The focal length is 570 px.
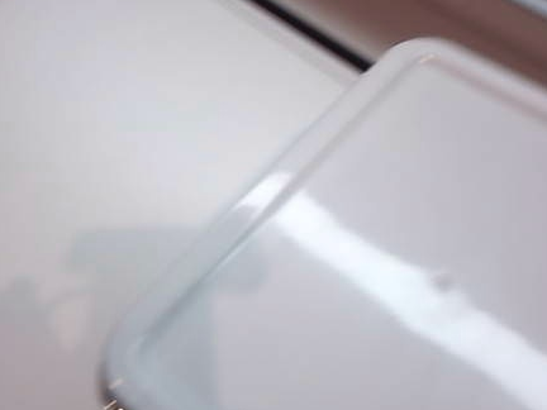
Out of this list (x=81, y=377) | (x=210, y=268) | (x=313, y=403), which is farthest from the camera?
(x=81, y=377)

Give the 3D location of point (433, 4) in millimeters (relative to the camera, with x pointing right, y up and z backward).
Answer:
(132, 165, -489)

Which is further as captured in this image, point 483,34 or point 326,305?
point 483,34

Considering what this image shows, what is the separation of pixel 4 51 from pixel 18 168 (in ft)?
0.423

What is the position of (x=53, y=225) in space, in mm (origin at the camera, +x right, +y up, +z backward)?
(-146, -14, -377)

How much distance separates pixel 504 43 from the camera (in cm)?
46.0

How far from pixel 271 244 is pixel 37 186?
0.877ft

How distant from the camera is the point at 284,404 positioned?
0.517 feet

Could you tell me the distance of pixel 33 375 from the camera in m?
0.321

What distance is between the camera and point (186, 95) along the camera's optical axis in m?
0.440

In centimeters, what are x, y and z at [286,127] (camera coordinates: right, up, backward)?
(1.0, 5.7, -42.0)

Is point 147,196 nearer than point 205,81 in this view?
Yes

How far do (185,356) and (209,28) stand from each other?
371mm

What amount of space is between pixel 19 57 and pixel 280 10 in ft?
0.718

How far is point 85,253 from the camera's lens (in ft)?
1.197

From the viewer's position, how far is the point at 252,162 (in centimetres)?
40.3

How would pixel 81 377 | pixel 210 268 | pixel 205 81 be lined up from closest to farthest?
1. pixel 210 268
2. pixel 81 377
3. pixel 205 81

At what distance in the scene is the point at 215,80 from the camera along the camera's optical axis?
1.471ft

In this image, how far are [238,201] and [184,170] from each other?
214 millimetres

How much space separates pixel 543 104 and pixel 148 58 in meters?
0.328

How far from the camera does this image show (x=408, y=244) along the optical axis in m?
0.185

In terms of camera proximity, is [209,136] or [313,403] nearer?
[313,403]

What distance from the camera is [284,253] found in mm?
184
